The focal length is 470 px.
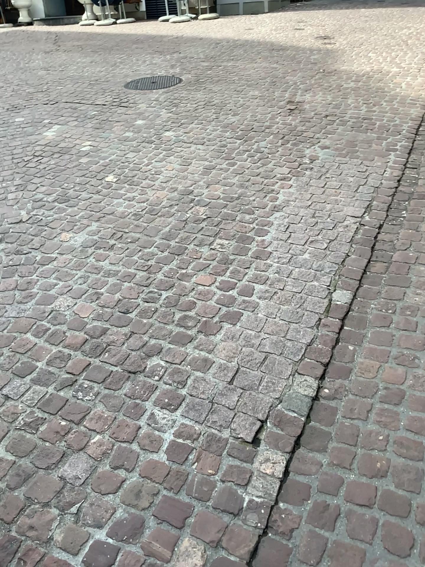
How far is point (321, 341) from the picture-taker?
79.6 inches

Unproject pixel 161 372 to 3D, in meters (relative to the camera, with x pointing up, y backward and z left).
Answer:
(-0.39, -1.92, 0.20)

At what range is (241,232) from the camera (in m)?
2.80

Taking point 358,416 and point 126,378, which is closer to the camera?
point 358,416

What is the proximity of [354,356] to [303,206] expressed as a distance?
4.37ft

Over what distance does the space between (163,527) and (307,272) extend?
1437 mm

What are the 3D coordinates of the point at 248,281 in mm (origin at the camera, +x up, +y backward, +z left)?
(-20, -2410, -186)

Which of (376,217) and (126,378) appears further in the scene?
(376,217)

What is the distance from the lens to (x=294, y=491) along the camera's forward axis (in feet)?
4.82

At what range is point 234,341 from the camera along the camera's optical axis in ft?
6.73

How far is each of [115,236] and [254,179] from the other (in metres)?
1.13

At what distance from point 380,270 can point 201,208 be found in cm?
123

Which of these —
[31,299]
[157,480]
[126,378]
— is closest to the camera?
[157,480]

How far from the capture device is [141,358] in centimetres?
199

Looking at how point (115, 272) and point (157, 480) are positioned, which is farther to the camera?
point (115, 272)

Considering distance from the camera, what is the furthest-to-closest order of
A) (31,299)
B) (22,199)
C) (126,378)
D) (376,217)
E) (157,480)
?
(22,199)
(376,217)
(31,299)
(126,378)
(157,480)

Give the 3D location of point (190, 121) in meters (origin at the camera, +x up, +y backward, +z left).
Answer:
(1.52, -4.61, 0.21)

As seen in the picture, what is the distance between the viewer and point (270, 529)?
1385 mm

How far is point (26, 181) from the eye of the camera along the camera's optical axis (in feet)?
12.1

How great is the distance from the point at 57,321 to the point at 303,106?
11.8 ft

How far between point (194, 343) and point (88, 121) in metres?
3.64

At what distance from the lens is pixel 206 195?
10.6 feet

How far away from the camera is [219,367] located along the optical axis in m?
1.92
